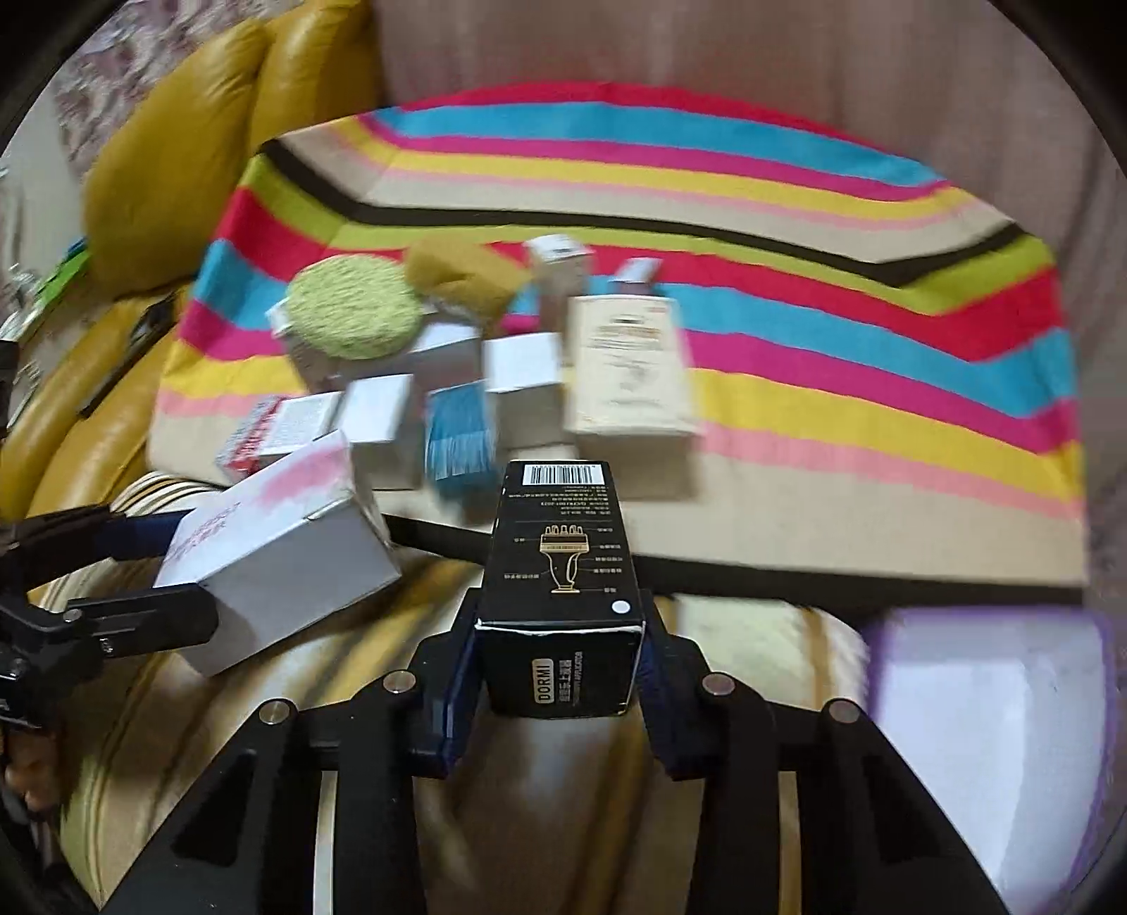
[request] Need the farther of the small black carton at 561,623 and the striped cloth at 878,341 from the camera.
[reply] striped cloth
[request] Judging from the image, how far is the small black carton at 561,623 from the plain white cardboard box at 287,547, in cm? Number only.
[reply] 7.9
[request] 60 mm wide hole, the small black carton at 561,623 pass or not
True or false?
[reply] true
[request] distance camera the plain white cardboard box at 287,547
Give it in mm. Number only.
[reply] 105
